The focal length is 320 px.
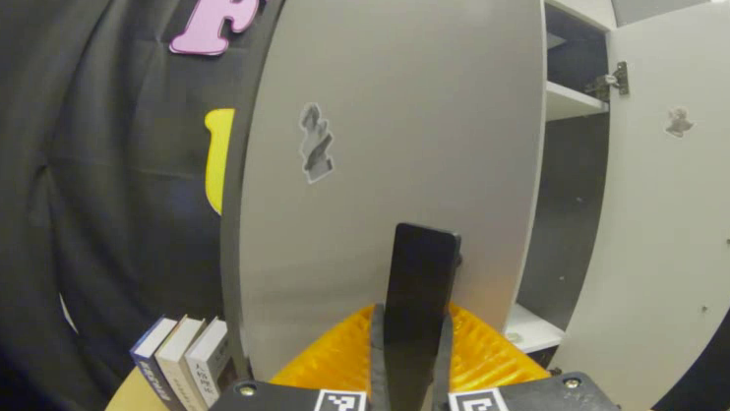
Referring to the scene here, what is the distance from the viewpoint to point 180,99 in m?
0.529

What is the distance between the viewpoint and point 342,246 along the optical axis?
17.1cm

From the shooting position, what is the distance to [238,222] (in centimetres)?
20.5

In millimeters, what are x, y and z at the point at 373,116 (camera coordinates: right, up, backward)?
(4, 52, -157)

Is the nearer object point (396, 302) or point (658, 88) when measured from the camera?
point (396, 302)

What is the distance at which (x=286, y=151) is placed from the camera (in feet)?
0.604

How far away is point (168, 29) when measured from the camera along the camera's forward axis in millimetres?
486

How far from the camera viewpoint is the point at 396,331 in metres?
0.121

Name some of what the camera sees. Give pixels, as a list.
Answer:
- white shelf [569, 98]

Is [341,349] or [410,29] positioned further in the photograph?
[410,29]

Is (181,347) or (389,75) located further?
(181,347)

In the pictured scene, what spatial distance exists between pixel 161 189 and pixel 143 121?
0.536 ft

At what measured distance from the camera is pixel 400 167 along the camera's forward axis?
151 millimetres

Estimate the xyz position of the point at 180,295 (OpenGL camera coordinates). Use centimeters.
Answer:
(-41.0, -23.8, -58.6)

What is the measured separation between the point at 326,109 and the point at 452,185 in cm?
8.7

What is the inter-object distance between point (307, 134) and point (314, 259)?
82 mm

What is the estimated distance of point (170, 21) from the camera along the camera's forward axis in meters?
0.484

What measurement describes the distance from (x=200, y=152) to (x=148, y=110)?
0.537 ft
